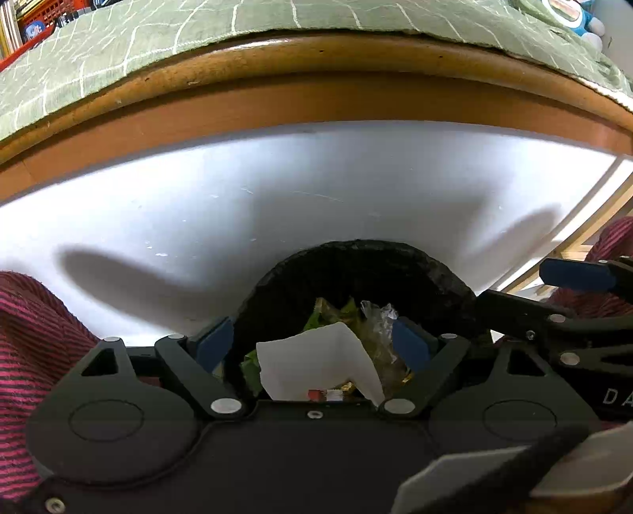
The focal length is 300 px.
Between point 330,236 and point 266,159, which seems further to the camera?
point 330,236

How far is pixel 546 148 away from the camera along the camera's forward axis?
24.2 cm

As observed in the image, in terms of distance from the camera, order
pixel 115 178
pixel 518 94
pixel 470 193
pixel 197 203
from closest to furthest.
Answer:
pixel 518 94
pixel 115 178
pixel 197 203
pixel 470 193

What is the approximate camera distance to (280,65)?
5.00 inches

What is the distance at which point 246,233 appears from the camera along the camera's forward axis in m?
0.30

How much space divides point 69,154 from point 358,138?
0.22 meters

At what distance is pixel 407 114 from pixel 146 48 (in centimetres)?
16.2

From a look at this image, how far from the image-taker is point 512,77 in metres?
0.13

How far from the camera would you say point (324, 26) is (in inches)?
4.26

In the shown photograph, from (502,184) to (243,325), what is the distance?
1.125 ft

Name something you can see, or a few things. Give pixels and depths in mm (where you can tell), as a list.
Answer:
- bin (356, 273): 371 mm
- clear crumpled plastic wrapper (380, 320)
- creased white paper sheet (317, 368)

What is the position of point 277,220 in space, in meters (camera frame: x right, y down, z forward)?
(-0.038, -0.029, 0.294)

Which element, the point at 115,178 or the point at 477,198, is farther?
the point at 477,198

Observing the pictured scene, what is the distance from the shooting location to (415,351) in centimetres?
10.8

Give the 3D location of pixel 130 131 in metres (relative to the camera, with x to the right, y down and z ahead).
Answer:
(-0.119, -0.076, 0.153)

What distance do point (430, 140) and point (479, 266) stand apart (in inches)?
12.99

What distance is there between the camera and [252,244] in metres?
0.32

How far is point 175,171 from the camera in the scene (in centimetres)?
21.8
